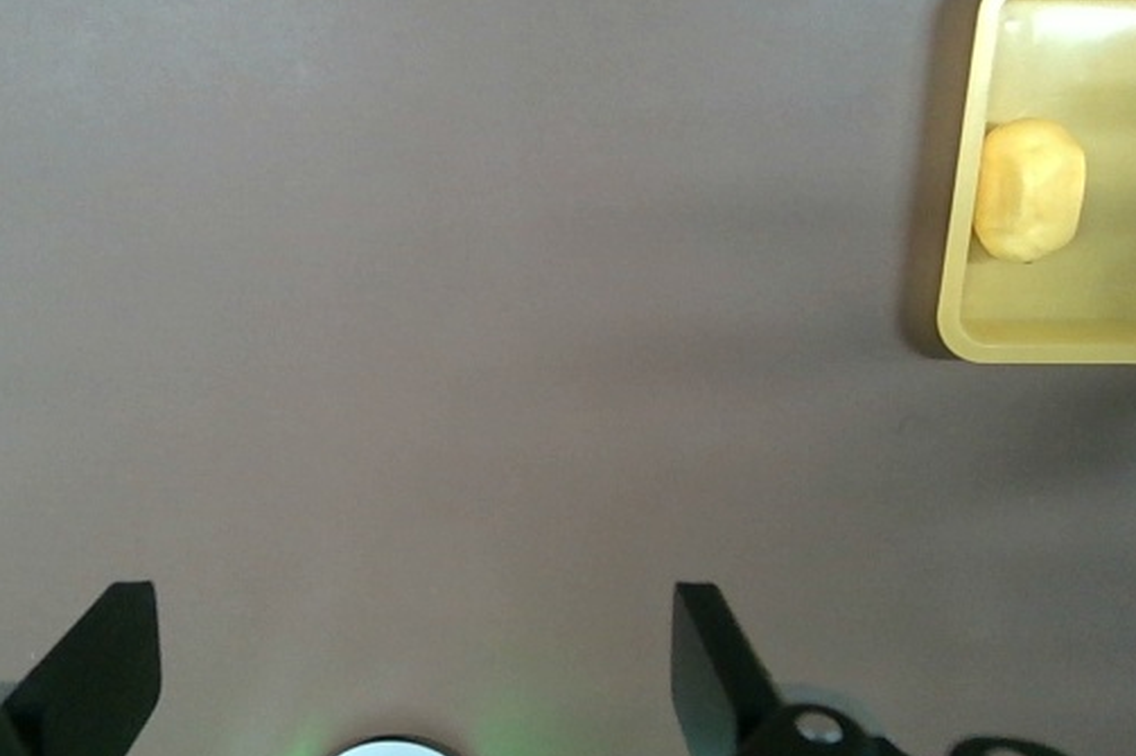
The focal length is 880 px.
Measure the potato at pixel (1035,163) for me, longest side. 90mm
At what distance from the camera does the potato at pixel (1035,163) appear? 556mm
